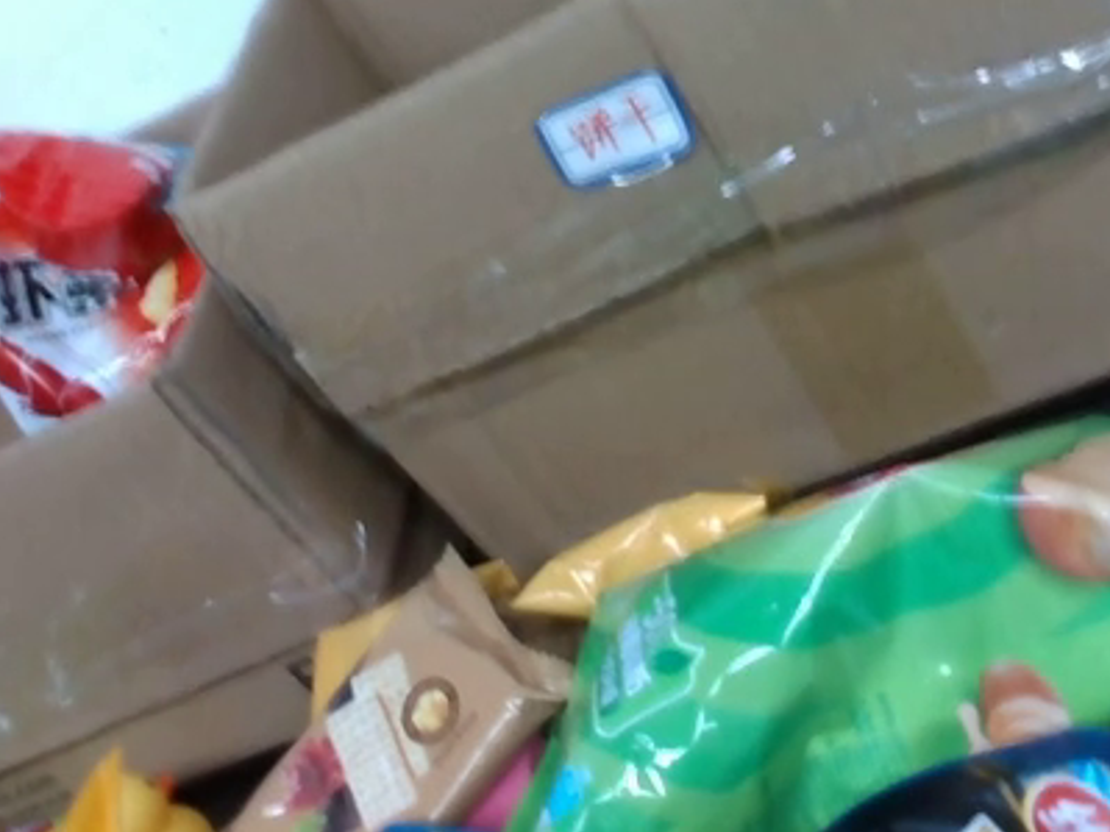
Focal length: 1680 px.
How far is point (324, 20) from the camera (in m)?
0.608
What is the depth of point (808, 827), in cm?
38.3
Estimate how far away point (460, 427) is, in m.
0.522
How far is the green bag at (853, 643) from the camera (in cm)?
37.7
